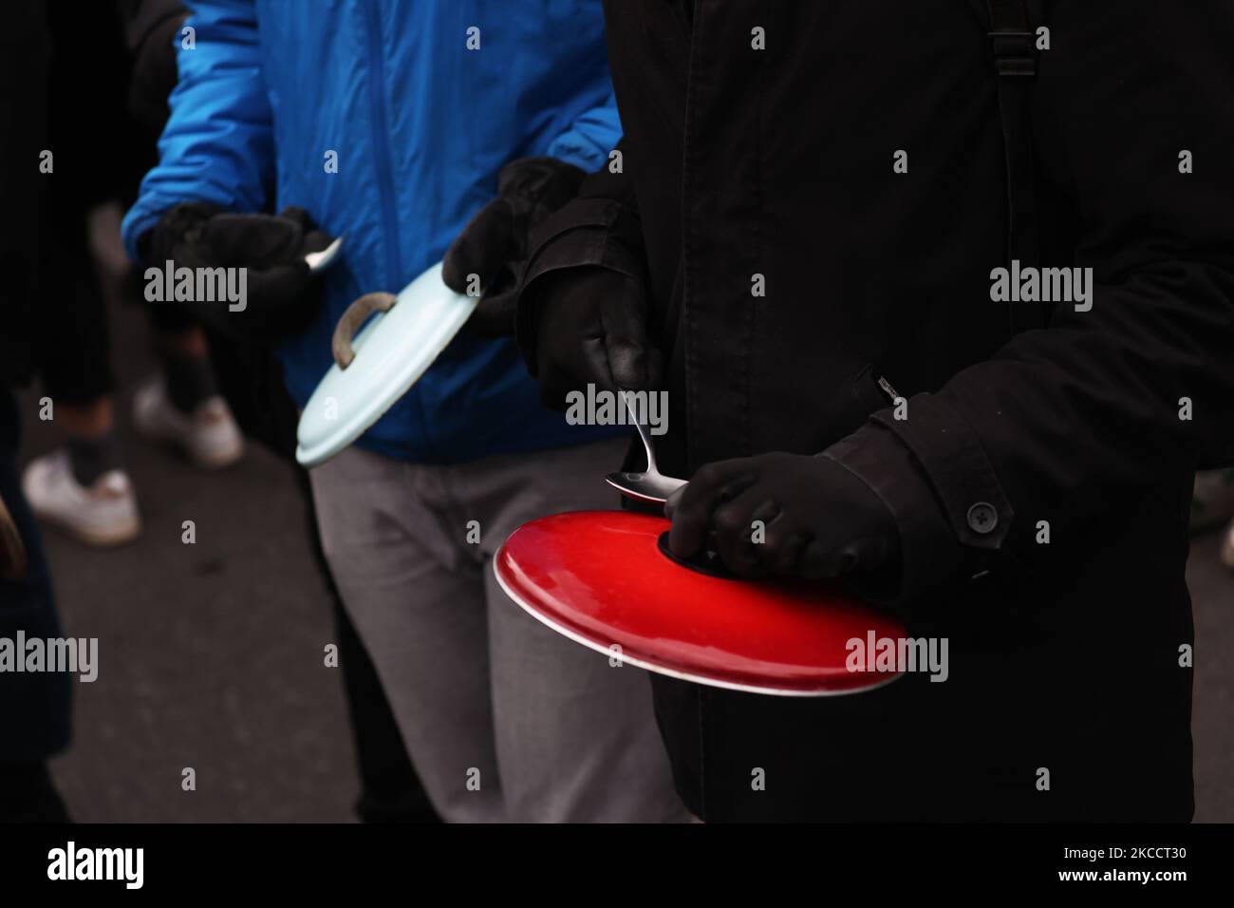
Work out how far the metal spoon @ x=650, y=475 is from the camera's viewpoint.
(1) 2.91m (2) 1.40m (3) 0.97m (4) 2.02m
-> (2) 1.40m
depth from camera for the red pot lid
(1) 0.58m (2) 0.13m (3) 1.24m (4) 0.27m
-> (3) 1.24m
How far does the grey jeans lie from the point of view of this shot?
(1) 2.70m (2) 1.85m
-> (2) 1.85m
